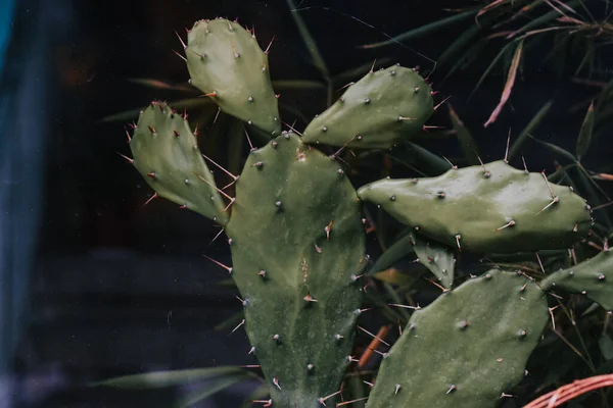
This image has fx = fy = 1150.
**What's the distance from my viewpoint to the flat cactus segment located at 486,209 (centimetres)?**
Around 90.6cm.

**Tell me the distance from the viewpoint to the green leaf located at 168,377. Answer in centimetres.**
Around 104.1cm.

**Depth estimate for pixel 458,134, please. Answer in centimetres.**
Around 103.1cm.

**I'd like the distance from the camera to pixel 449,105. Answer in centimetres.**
Around 103.1cm.

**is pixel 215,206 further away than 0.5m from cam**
Yes.

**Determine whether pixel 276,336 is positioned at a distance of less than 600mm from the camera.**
No.

